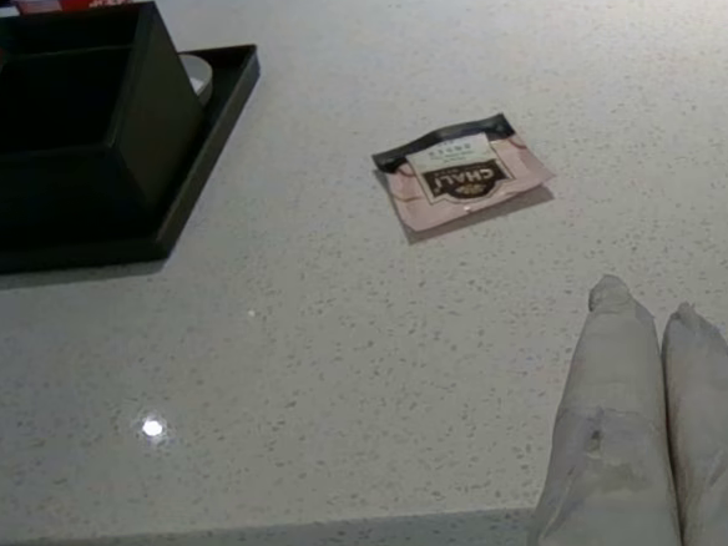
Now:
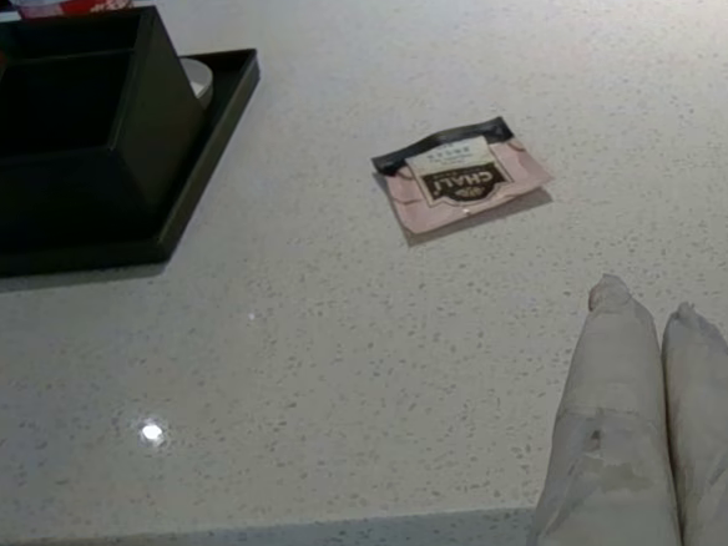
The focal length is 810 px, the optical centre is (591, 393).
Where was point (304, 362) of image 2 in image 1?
[304, 360]
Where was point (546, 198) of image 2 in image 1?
[548, 196]
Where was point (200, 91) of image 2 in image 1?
[199, 87]
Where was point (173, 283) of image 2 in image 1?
[172, 281]
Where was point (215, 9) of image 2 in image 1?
[215, 4]
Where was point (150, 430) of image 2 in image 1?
[148, 429]
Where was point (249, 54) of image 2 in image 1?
[249, 50]
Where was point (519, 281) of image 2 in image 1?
[520, 279]
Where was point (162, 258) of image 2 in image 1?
[161, 256]
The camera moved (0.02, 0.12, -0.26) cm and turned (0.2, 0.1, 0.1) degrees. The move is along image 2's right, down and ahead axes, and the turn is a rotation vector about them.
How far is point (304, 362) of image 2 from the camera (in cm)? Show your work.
Same point in image 1: (304, 360)
Lens distortion: small
Corrected for the turn = (304, 360) rotated by (-0.2, -0.1, -0.1) degrees = (302, 363)
Disparity in x = 302 - 304 = -2 px, too small to triangulate
Depth ≈ 39.6 cm
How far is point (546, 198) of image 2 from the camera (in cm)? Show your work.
Same point in image 1: (548, 196)
Lens distortion: small
Corrected for the turn = (548, 196) rotated by (-0.2, -0.1, -0.1) degrees = (546, 199)
Disparity in y = 199 - 198 = 1 px, too small to triangulate
Depth ≈ 47.5 cm
